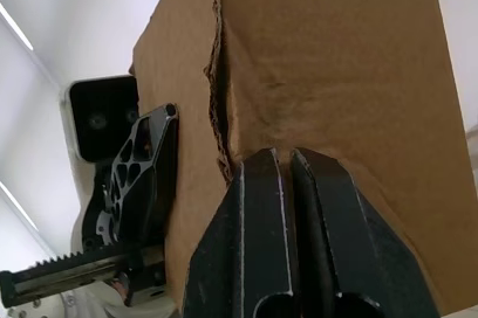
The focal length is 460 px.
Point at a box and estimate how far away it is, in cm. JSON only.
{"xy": [295, 34], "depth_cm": 11.6}
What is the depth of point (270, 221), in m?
0.07
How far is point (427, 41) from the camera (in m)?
0.14
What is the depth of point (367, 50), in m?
0.12
